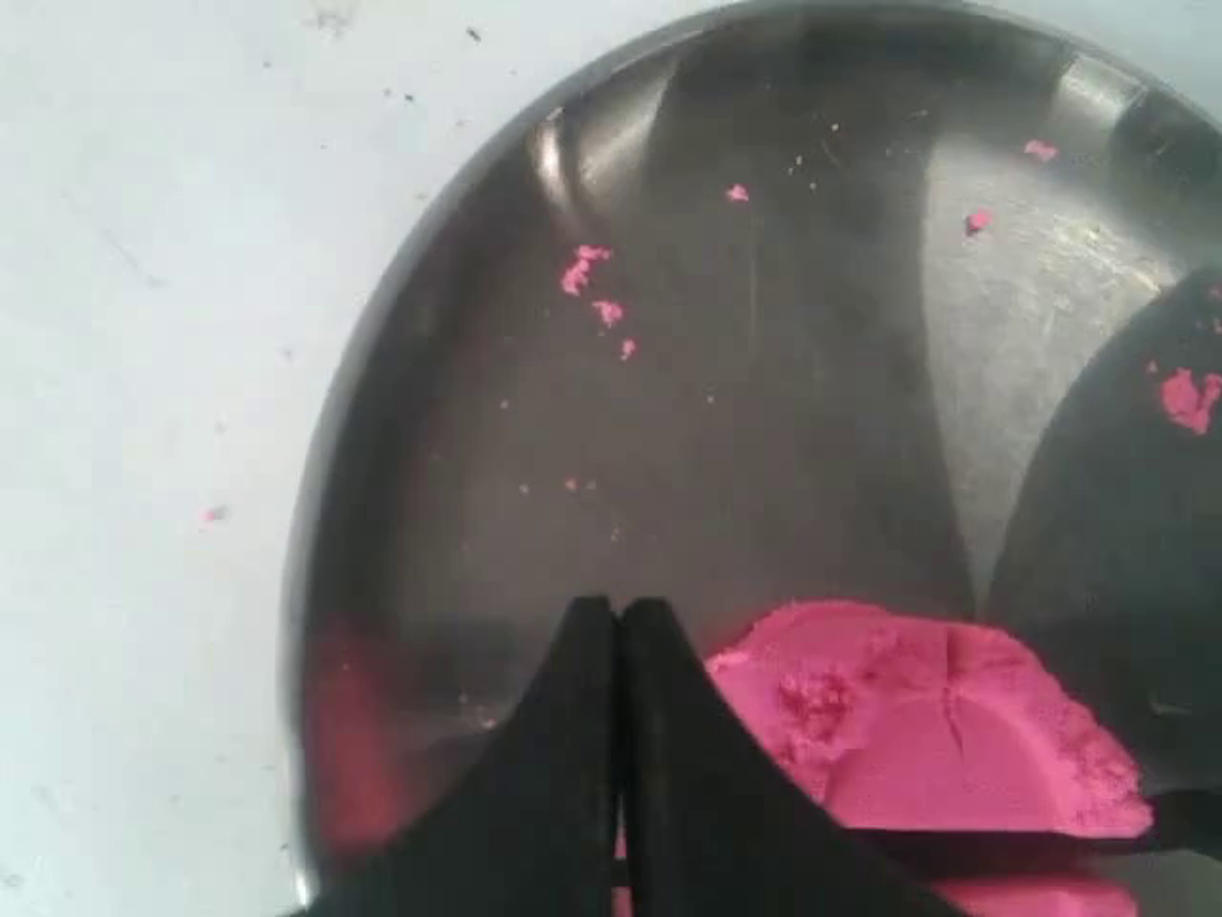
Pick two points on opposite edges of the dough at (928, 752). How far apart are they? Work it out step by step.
Real size ≈ 3.1 cm
Endpoints: (926, 832), (933, 620)
Size in pixels = sqrt((933 - 926)^2 + (832 - 620)^2) = 212 px
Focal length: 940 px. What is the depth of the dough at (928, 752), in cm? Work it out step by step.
Depth = focal length * real size / size in pixels = 940 * 3.1 / 212 = 13.7 cm
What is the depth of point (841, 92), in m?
0.21
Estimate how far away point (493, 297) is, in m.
0.18
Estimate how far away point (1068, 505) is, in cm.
20.8
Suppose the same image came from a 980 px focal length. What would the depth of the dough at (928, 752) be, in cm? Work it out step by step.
Depth = focal length * real size / size in pixels = 980 * 3.1 / 212 = 14.3 cm
